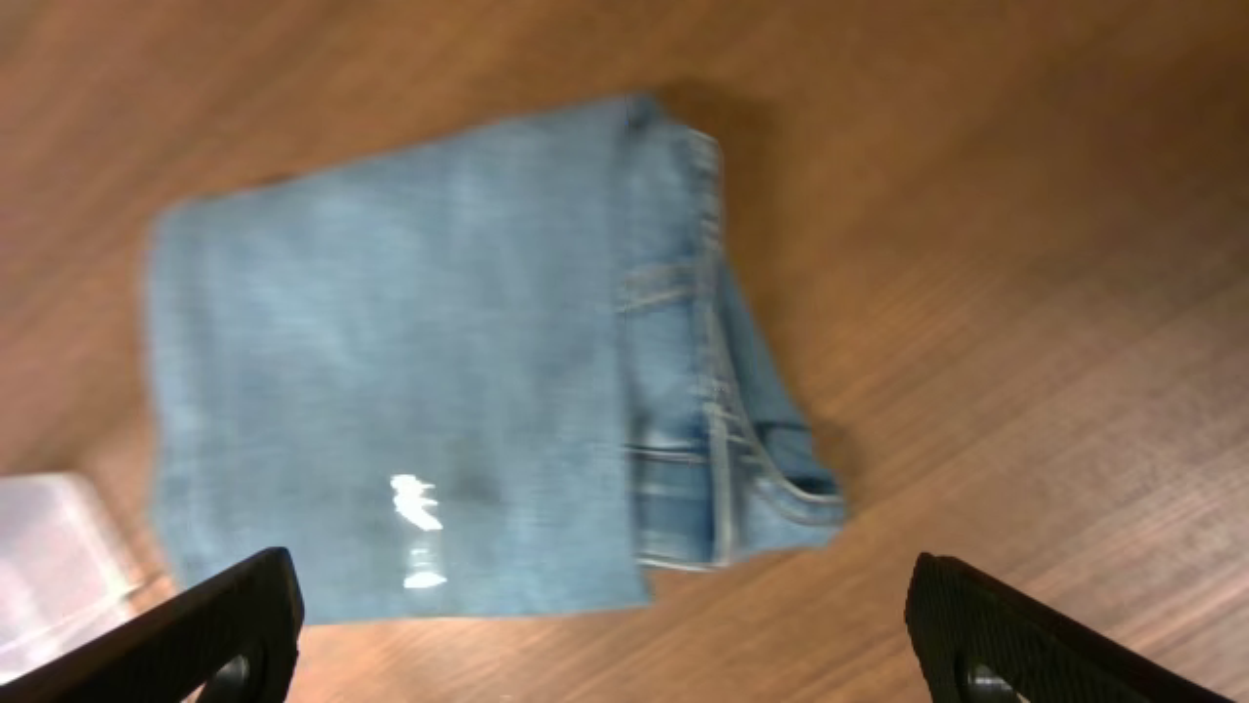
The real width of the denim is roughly twenty-four centimetres.
